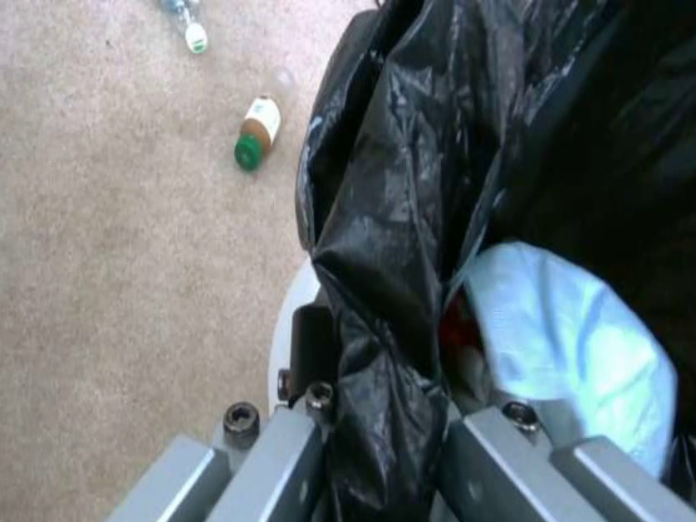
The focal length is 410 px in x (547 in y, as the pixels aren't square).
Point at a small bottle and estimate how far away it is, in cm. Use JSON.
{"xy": [257, 133], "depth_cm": 60.7}
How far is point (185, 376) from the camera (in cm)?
47.7
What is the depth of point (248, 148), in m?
0.606
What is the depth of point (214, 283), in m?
0.538
